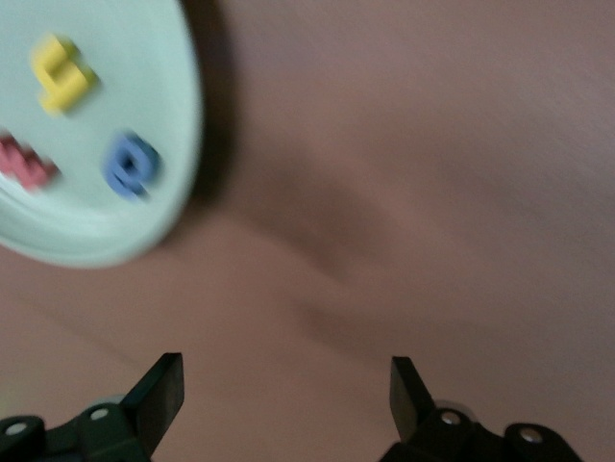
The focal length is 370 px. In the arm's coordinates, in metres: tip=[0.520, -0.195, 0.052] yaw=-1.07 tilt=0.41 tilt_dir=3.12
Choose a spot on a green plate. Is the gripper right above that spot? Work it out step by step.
Green plate: at (144, 115)
Spot straight below the gripper: (314, 297)
Error right in the image ≈ -0.086 m
Error up in the image ≈ 0.102 m
Image right, in the arm's axes = (cos(yaw), sin(yaw)) = (cos(-1.07), sin(-1.07)) = (0.480, -0.877)
Image up, in the arm's axes = (-sin(yaw), cos(yaw)) = (0.877, 0.480)
Move = error right × image right + error up × image up = -0.086 × (0.480, -0.877) + 0.102 × (0.877, 0.480) = (0.048, 0.124) m
New position = tip + move = (0.520, -0.195) + (0.048, 0.124) = (0.568, -0.071) m
Distance to move = √(0.048² + 0.124²) = 0.133 m
Lined up (within 0.02 m)? 0.133 ≥ 0.02, so no
